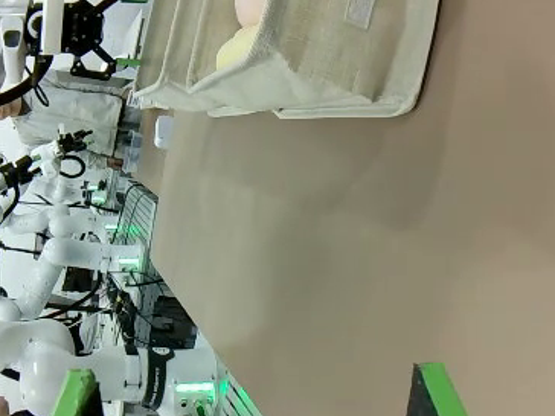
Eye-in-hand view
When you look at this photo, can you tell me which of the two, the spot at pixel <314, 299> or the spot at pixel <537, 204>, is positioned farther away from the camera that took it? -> spot at pixel <314, 299>
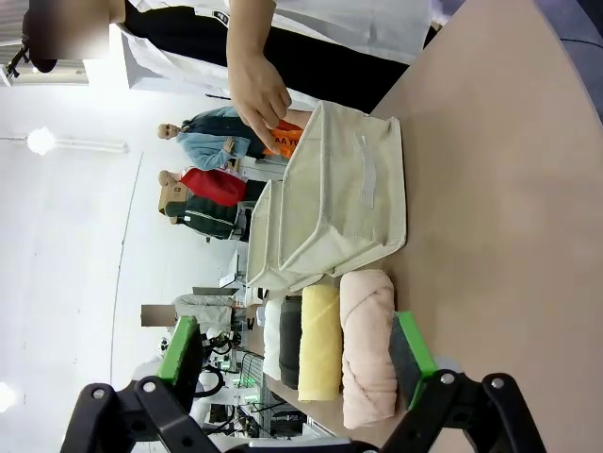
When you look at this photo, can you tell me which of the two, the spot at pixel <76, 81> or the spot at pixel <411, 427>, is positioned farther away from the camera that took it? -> spot at pixel <76, 81>
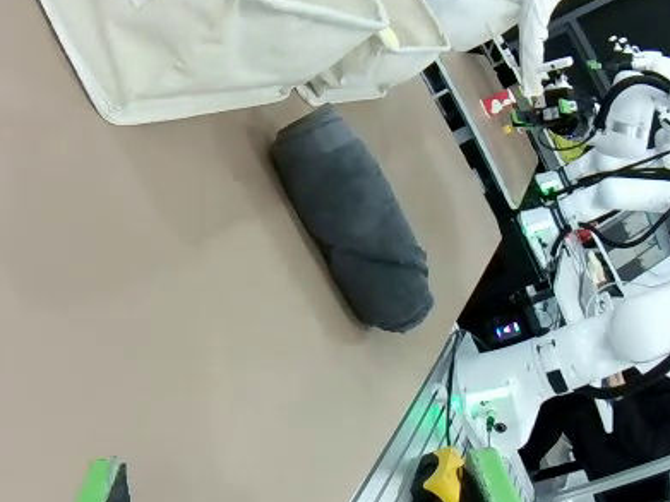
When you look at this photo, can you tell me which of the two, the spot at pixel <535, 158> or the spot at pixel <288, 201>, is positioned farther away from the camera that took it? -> spot at pixel <535, 158>
